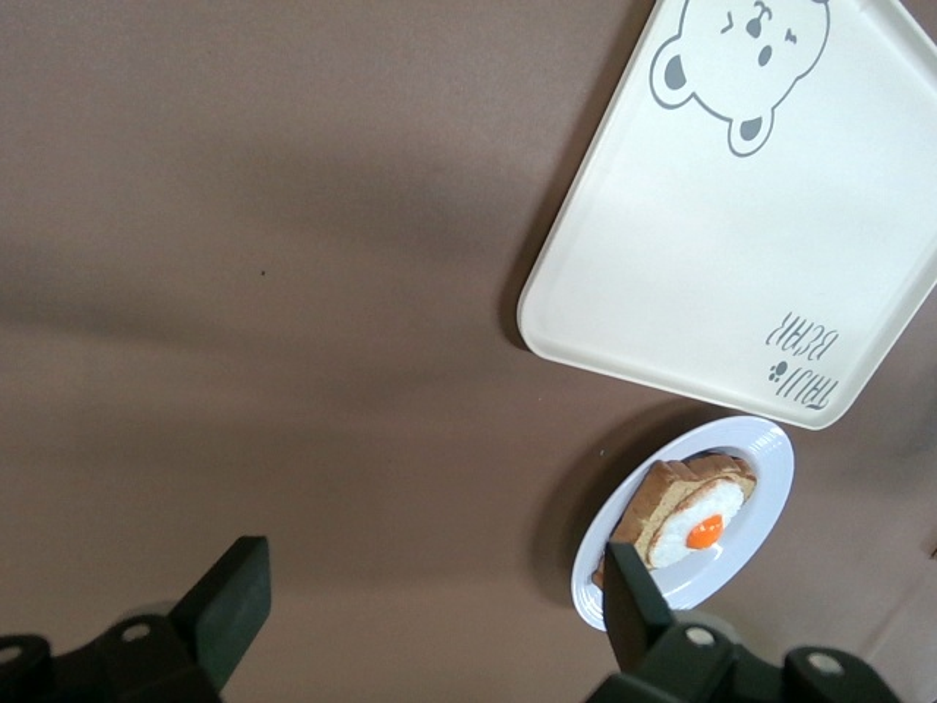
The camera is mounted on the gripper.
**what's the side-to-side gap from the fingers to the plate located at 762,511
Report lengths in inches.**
right 10.4

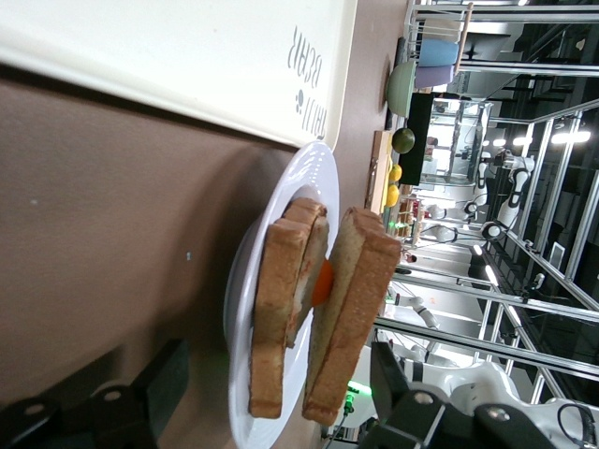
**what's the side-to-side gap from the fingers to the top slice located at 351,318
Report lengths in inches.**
right 1.4

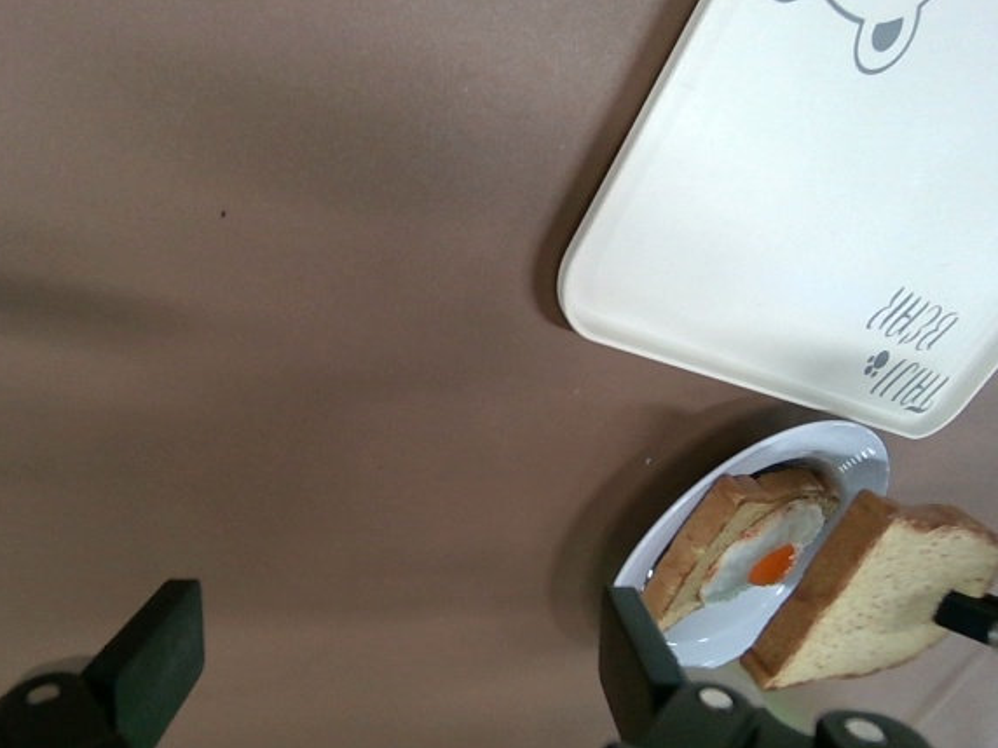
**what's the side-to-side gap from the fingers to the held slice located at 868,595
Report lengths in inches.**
right 9.3

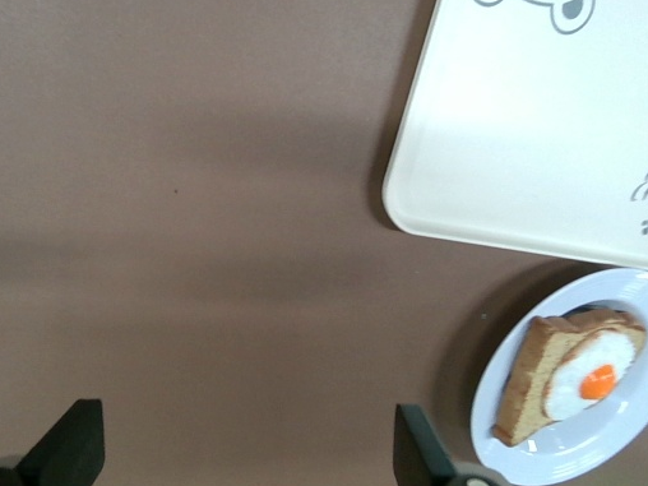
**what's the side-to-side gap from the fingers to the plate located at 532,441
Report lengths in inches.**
right 9.4

